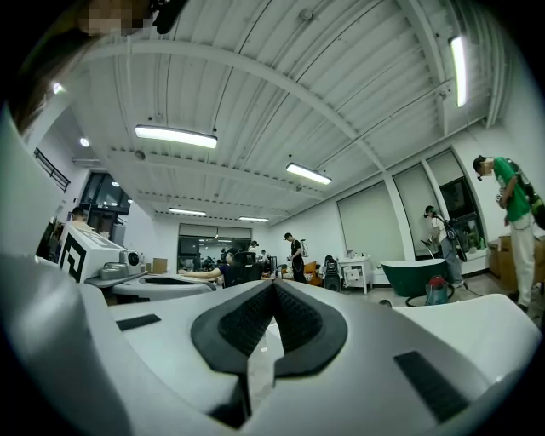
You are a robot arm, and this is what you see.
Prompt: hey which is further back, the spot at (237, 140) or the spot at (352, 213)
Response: the spot at (352, 213)

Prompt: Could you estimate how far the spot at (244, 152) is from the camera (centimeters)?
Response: 225 centimeters

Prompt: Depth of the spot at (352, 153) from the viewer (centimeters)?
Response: 236 centimeters

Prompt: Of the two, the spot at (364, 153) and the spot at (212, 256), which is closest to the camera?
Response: the spot at (364, 153)

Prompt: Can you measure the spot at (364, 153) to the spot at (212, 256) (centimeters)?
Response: 632 centimeters

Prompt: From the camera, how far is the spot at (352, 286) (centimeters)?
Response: 255 centimeters

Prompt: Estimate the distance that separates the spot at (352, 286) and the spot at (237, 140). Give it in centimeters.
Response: 392 centimeters

